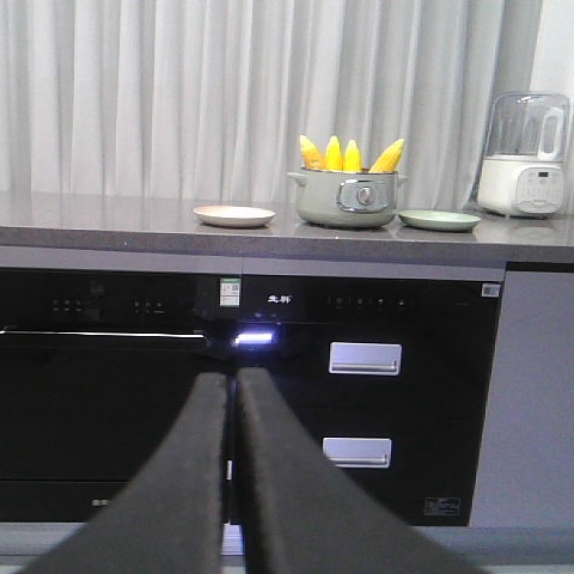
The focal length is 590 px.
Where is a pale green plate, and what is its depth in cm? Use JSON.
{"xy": [439, 221], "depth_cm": 139.5}
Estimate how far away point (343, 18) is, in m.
1.76
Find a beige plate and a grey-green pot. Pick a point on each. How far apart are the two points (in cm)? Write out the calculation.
Beige plate: pixel (232, 217), depth ~ 145.6 cm
Grey-green pot: pixel (344, 199), depth ~ 133.5 cm
Offset across the image ~ 25.4 cm
Depth offset = 145.6 - 133.5 = 12.1 cm
Distance = sqrt(offset across the image**2 + depth offset**2) = sqrt(25.4**2 + 12.1**2) = 28.1 cm
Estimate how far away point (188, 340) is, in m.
1.28
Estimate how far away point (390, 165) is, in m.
1.42
